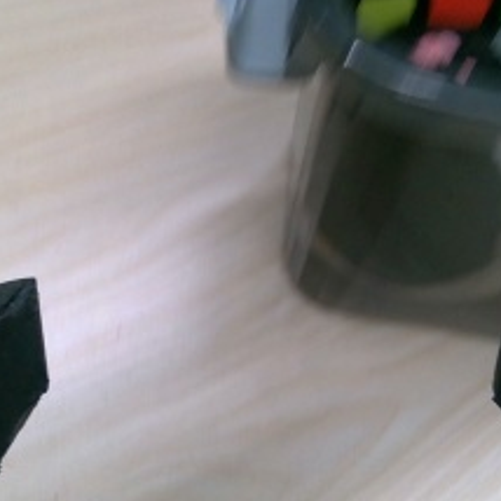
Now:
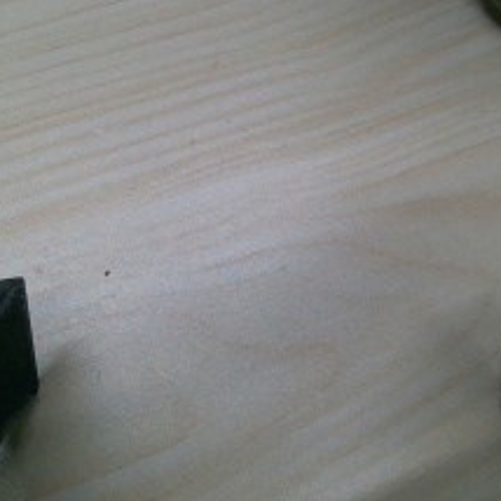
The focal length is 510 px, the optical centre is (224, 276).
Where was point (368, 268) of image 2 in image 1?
[212, 478]
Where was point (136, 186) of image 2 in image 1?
[72, 431]
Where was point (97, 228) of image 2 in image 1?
[49, 464]
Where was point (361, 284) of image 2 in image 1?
[208, 489]
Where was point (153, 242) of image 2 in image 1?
[84, 471]
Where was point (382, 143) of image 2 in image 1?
[223, 387]
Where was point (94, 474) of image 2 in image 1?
out of view
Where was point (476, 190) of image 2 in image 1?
[277, 417]
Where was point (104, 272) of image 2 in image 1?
[55, 496]
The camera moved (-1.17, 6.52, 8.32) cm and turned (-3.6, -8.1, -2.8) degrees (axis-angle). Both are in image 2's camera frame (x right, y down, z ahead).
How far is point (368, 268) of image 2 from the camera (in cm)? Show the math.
Match in image 1: (212, 478)
Lens distortion: small
With the camera's turn undone = (212, 478) rotated by (3.6, 8.1, 2.8) degrees = (275, 444)
Disparity in y = 444 − 268 = 176 px
Pixels from centre = 444 − 276 = 168 px
Depth = (focal length × move down − pixels from centre × move ahead) / disparity = (510 × 6.52 − 168 × 8.32) / 176 = (3325.2 − 1397.76) / 176 = 1927.44 / 176 = 11.0 cm
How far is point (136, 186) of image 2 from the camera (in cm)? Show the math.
Match in image 1: (72, 431)
Lens distortion: small
With the camera's turn undone = (72, 431) rotated by (3.6, 8.1, 2.8) degrees = (143, 387)
Disparity in y = 387 − 186 = 201 px
Pixels from centre = 387 − 276 = 111 px
Depth = (focal length × move down − pixels from centre × move ahead) / disparity = (510 × 6.52 − 111 × 8.32) / 201 = (3325.2 − 923.52) / 201 = 2401.68 / 201 = 11.9 cm
